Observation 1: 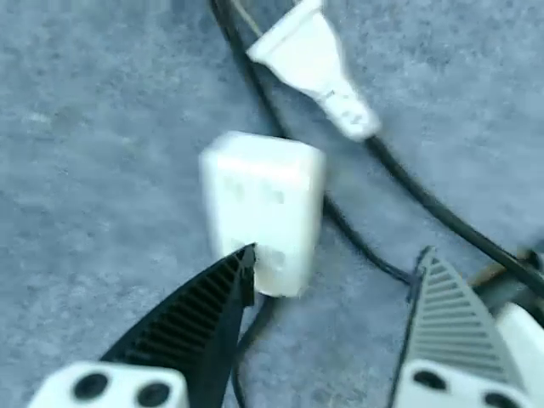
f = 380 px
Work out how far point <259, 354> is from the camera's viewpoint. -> About 7 inches.
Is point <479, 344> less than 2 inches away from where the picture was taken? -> No.
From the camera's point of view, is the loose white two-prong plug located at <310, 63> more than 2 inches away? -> Yes.
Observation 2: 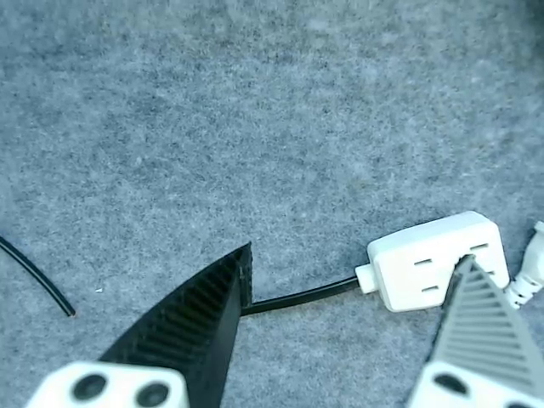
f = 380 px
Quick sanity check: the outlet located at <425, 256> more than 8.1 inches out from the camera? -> No.
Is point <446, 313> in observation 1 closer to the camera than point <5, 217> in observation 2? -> Yes.
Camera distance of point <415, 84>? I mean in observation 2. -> About 6 inches.
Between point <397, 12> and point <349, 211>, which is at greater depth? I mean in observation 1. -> Point <349, 211>.
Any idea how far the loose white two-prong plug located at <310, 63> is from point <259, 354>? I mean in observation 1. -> About 5 inches.
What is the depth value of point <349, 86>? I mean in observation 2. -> About 6 inches.
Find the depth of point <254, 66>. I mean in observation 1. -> About 5 inches.
